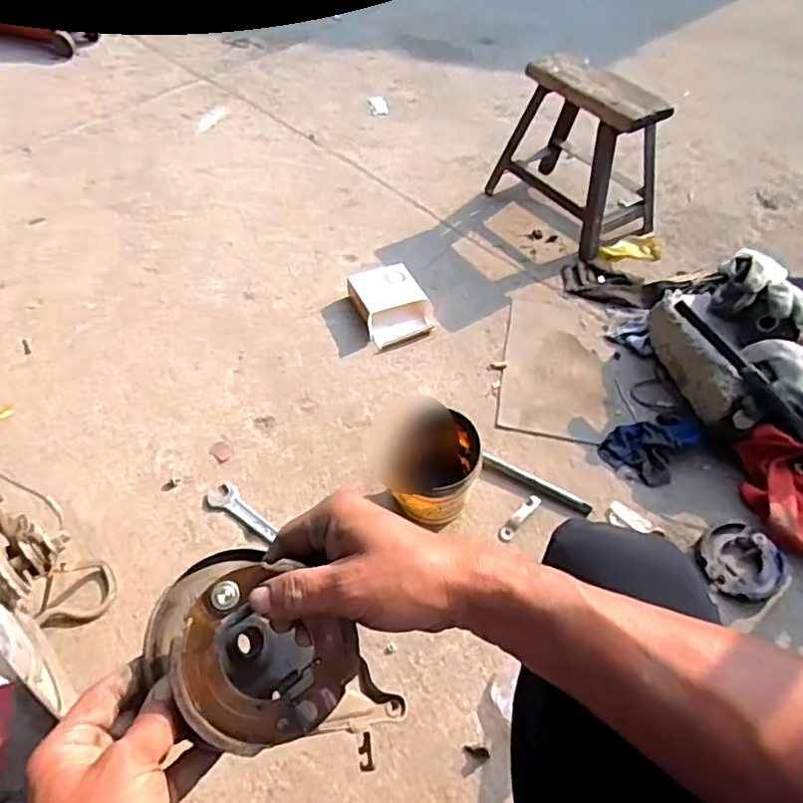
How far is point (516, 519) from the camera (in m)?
0.807
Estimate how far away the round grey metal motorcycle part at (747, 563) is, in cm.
76.1
